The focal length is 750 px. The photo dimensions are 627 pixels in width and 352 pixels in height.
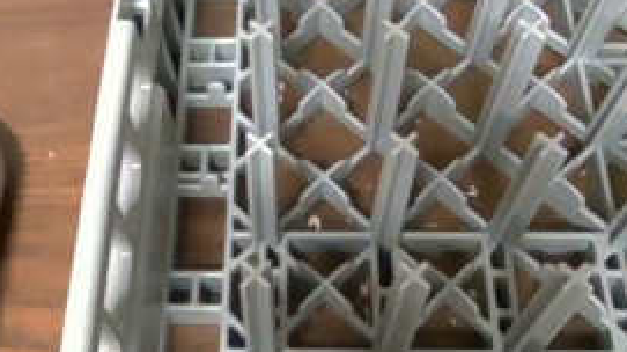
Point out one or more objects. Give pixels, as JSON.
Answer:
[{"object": "grey rack", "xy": [503, 174]}]

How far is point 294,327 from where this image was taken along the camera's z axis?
31.8 centimetres

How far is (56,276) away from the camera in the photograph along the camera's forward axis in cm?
34.3

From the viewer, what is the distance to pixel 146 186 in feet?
0.993

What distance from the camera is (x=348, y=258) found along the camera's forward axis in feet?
1.113

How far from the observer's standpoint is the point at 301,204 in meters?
0.343

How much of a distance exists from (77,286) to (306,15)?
0.698ft

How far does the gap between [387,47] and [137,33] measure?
0.330 feet

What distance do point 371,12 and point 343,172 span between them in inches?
3.17

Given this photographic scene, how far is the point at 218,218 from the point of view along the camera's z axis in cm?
35.3

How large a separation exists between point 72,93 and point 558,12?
0.857 ft

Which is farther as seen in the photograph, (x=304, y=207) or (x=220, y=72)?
(x=220, y=72)

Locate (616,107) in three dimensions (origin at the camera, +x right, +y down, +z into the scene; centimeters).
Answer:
(13.4, -2.9, 34.5)

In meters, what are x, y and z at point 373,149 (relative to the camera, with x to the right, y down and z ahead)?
(0.028, -0.012, 0.365)

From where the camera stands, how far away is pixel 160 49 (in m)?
0.340

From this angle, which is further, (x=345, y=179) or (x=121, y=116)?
(x=345, y=179)

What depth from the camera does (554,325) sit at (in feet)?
0.994

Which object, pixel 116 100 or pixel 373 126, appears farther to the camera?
pixel 373 126
